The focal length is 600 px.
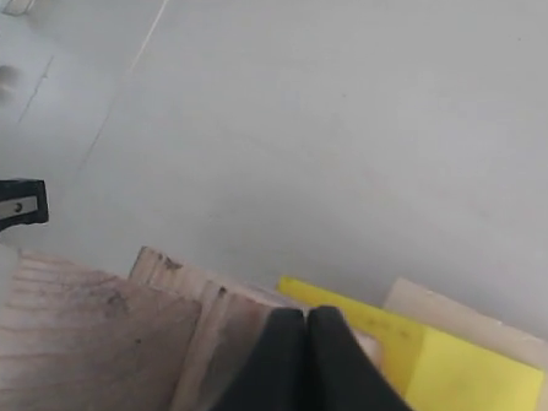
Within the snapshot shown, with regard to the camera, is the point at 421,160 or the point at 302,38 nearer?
the point at 421,160

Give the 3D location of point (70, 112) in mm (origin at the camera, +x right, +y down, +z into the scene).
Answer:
(-308, -142, 929)

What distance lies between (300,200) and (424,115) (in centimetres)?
10.9

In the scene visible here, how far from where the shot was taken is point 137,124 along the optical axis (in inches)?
27.91

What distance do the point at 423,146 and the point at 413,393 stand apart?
0.774ft

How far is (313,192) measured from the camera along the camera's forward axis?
1.386 feet

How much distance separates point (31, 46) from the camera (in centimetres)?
132.0

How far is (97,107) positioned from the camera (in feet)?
2.770

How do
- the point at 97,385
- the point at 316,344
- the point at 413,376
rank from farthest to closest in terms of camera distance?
the point at 413,376 > the point at 97,385 > the point at 316,344

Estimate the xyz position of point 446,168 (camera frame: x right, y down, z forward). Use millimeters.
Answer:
(99, -21, 341)

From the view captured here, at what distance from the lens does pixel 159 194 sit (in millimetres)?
600

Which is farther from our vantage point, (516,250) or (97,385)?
(516,250)

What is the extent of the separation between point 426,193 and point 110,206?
16.84 inches

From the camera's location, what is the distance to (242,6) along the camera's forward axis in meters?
0.615

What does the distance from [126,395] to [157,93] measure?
607mm

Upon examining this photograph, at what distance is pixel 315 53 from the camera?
0.484 meters

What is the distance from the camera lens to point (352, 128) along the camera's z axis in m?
0.416

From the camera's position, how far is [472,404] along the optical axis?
160mm

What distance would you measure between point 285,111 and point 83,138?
0.440 m

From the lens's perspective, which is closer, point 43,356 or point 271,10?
point 43,356

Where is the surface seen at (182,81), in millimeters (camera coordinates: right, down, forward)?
(-100, -135, 659)

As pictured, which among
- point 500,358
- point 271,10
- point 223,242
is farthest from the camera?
point 271,10

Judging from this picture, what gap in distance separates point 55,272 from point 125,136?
631 mm
